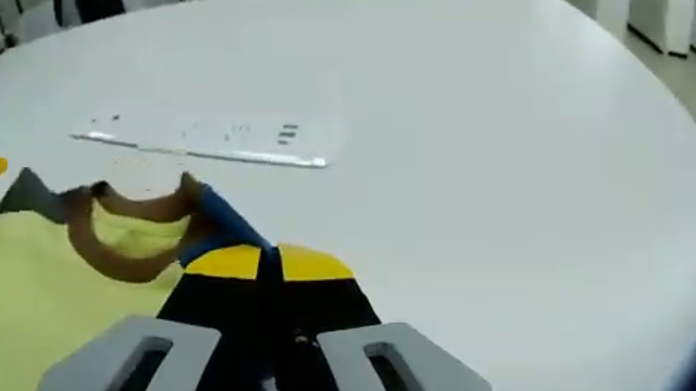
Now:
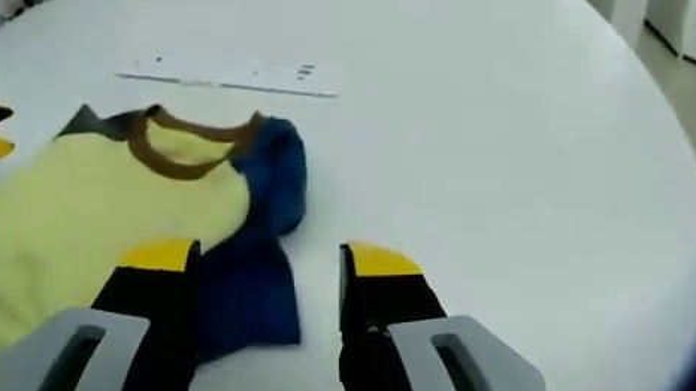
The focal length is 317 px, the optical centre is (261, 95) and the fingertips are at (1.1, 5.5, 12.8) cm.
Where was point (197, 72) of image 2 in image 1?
[158, 137]
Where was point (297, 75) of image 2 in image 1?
[278, 138]
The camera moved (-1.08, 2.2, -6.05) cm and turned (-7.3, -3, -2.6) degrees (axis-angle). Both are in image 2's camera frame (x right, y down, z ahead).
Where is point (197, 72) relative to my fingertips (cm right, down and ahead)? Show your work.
Same point in image 1: (158, 137)
Lens distortion: too large to triangulate
Depth ≈ 34.9 cm
Right of the camera = (x − centre x) × depth ÷ focal length = (197 − 261) × 34.9 ÷ 317 = -7.0 cm
Down from the camera = (y − centre y) × depth ÷ focal length = (72 − 95) × 34.9 ÷ 317 = -2.5 cm
Offset = (right, down, depth) − fingertips = (-7.0, -2.5, 34.9) − (1.1, 5.5, 12.8) = (-8.1, -8.0, 22.1) cm
Between the fingers? no
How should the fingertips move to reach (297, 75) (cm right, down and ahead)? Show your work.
Same point in image 1: (278, 138)
Lens distortion: small
Corrected for the turn = (278, 138) rotated by (7.3, 3, 2.6) degrees = (293, 99)
Disparity in y = 99 − 75 = 24 px
Pixels from centre = 99 − 95 = 4 px
Depth = (focal length × move down − pixels from centre × move ahead) ÷ disparity = (317 × 2.2 − 4 × (-6.05)) ÷ 24 = (697.4 − (-24.2)) ÷ 24 = 721.6 ÷ 24 = 30.1 cm
Right of the camera = (x − centre x) × depth ÷ focal length = (297 − 261) × 30.1 ÷ 317 = 3.4 cm
Down from the camera = (y − centre y) × depth ÷ focal length = (75 − 95) × 30.1 ÷ 317 = -1.9 cm
Offset = (right, down, depth) − fingertips = (3.4, -1.9, 30.1) − (1.1, 5.5, 12.8) = (2.3, -7.4, 17.3) cm
Between the fingers? no
